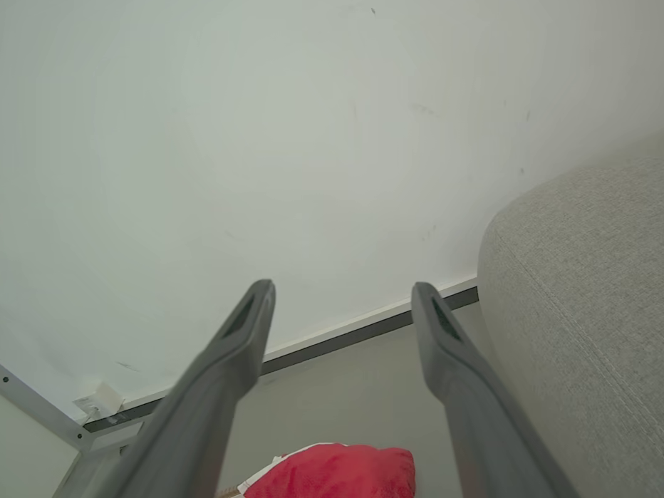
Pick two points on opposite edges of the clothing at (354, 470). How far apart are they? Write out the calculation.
True size ≈ 21.3 cm
Edges: (262, 470), (415, 470)
Size in pixels = 415 - 262 = 153 px
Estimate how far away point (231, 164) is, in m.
0.631
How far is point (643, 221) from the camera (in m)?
0.276
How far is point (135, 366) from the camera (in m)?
0.905
